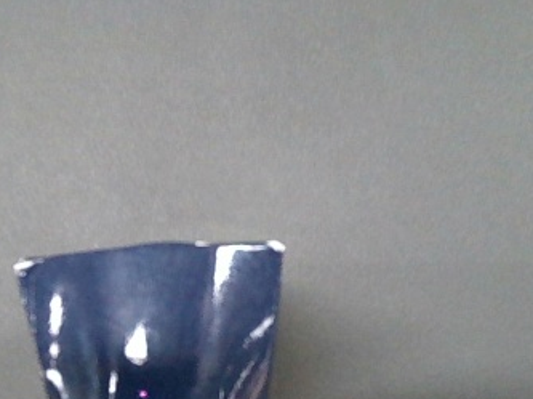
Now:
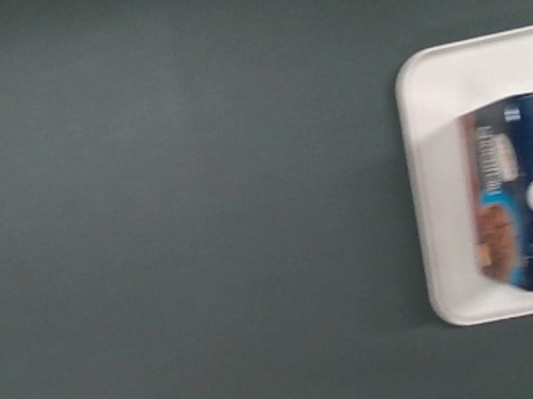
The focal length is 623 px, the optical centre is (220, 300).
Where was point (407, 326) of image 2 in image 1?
out of view
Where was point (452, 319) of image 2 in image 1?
out of view
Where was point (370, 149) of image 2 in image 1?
out of view
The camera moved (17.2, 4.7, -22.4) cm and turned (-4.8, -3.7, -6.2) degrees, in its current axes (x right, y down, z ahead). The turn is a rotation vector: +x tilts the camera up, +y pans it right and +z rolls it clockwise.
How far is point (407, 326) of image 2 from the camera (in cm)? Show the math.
Match in image 1: out of view, so can't triangulate
Depth by eye ≈ 52.9 cm
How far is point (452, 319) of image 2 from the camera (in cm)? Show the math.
Match in image 1: out of view, so can't triangulate
Depth by eye ≈ 51.8 cm
